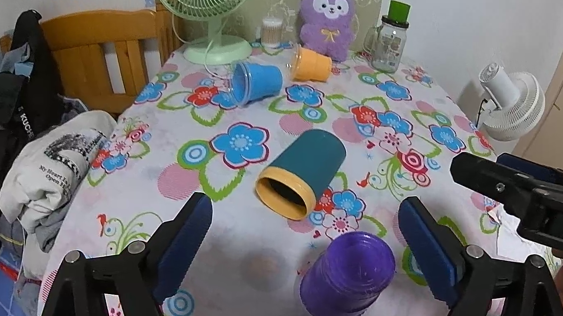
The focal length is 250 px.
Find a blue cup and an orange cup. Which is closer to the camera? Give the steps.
Blue cup: pixel (251, 82), depth ≈ 39.3 cm
Orange cup: pixel (308, 65), depth ≈ 48.9 cm
Comparison: 39.3 < 48.9
Answer: blue cup
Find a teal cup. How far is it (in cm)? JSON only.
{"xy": [292, 183], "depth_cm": 23.7}
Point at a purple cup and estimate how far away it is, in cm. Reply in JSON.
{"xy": [347, 277], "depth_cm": 14.4}
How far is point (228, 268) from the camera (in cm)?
20.9
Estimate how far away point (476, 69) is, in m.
0.808
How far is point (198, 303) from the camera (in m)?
0.172
